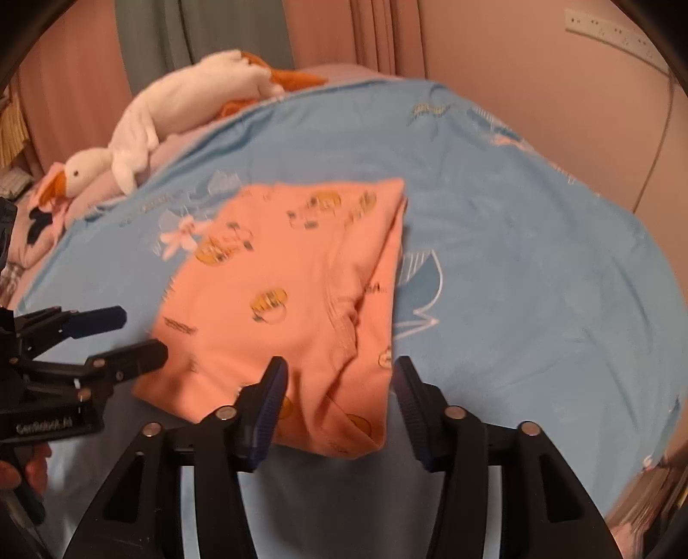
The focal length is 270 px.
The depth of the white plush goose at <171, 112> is 39.2 cm.
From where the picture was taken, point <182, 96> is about 37.8 cm away.
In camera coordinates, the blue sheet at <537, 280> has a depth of 16.5 cm.
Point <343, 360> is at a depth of 11.7 cm.
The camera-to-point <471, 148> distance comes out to 29.9 cm.
